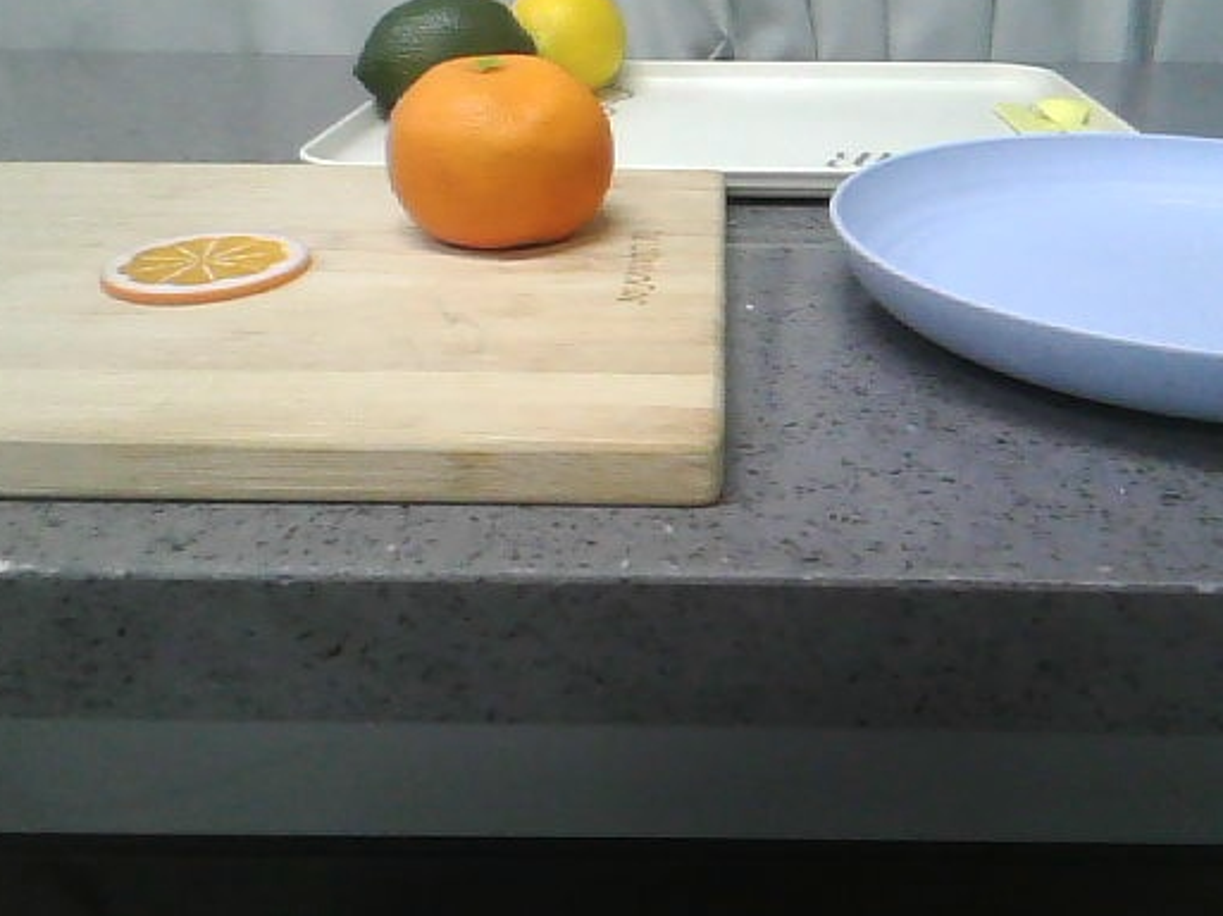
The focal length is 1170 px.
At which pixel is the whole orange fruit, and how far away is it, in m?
(487, 153), 0.355 m
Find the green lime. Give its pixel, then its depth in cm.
(418, 34), 58.6 cm
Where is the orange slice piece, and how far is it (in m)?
(227, 265), 0.363 m
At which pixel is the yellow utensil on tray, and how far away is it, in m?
(1050, 115), 0.606 m
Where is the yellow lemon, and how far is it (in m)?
(573, 25), 0.641 m
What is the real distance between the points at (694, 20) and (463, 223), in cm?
51.4
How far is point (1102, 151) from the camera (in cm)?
46.5
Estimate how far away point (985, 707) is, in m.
0.25
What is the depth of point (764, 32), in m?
0.82
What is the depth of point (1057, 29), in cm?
82.4
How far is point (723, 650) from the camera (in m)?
0.25
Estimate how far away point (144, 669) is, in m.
0.25
